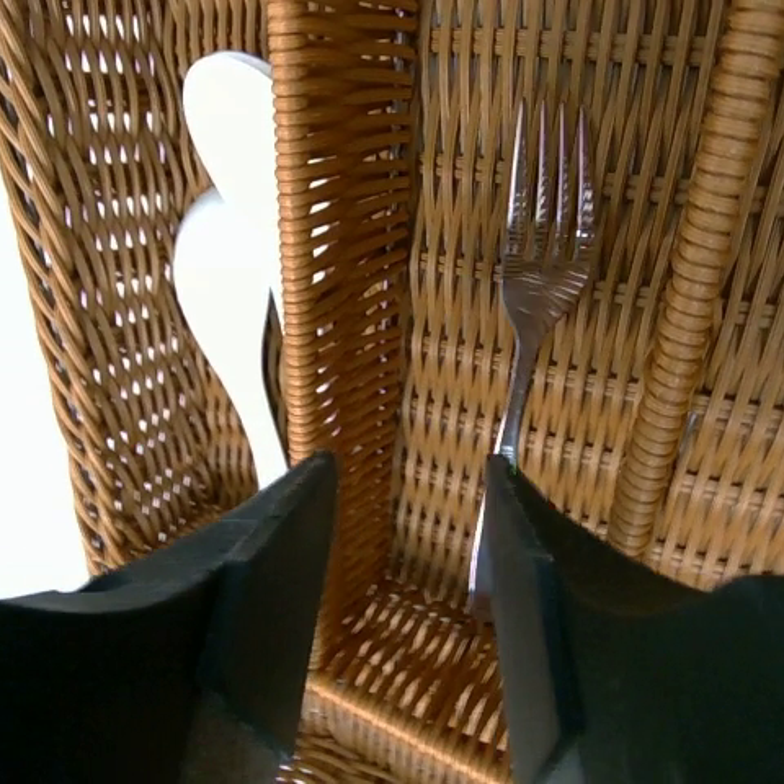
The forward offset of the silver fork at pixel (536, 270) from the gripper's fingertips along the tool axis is five centimetres.
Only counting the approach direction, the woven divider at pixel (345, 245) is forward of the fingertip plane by five centimetres.
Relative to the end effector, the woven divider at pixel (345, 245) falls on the left.
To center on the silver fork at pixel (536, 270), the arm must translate right.
